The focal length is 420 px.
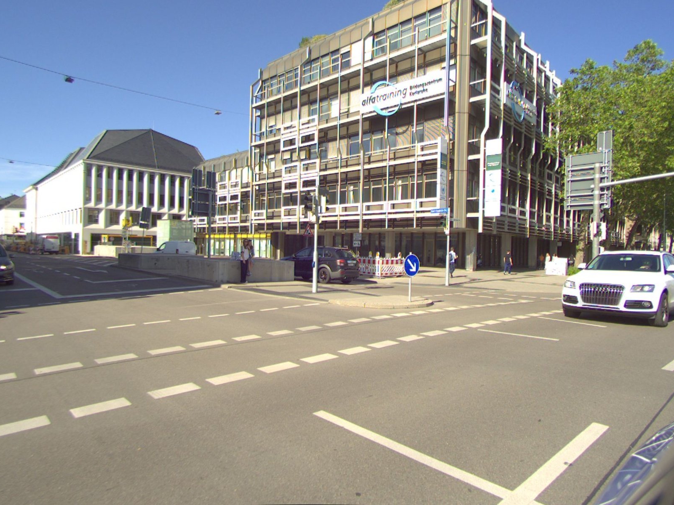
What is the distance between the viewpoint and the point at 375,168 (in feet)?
115

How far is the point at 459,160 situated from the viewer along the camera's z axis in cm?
3034

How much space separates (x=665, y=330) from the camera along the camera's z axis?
844cm

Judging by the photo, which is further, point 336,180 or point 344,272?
point 336,180

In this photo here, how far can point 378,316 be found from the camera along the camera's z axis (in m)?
9.23

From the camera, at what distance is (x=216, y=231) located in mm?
53305

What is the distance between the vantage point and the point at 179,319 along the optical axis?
8.41 m

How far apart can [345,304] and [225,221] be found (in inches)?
1717

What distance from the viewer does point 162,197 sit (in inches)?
2709

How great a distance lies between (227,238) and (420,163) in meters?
30.8

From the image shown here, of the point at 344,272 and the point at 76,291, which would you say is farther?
the point at 344,272

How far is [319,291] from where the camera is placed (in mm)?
14168

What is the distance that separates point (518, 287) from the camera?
19.7 meters

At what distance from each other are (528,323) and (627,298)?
217 cm

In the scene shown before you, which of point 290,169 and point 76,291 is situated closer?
point 76,291

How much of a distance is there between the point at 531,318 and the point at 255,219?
39914 mm

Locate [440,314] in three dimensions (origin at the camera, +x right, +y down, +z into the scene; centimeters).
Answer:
(238, 138, 984)

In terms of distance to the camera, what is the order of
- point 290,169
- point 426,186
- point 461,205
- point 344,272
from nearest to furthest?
point 344,272
point 461,205
point 426,186
point 290,169

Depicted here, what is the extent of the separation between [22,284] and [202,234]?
140 feet

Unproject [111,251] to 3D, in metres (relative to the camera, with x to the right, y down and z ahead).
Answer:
(-24.44, -0.16, 43.82)

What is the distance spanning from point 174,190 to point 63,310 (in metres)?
62.1

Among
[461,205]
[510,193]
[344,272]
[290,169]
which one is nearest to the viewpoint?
[344,272]

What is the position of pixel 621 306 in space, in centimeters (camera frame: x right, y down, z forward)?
(591, 109, 915)
